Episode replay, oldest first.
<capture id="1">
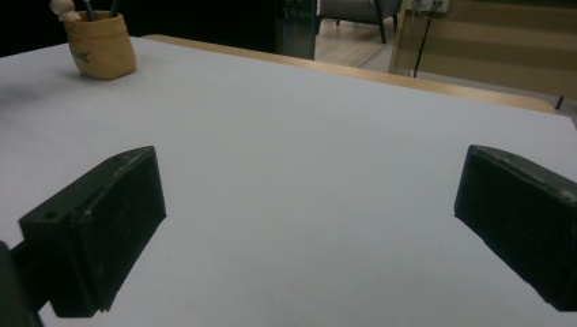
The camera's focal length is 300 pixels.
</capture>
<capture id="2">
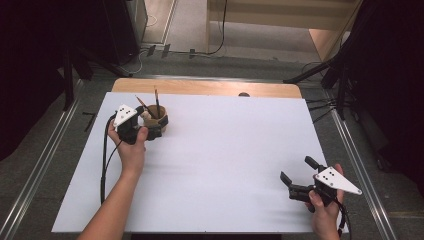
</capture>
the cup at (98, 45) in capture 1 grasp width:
8.1 cm
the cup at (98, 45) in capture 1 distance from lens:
38.9 cm
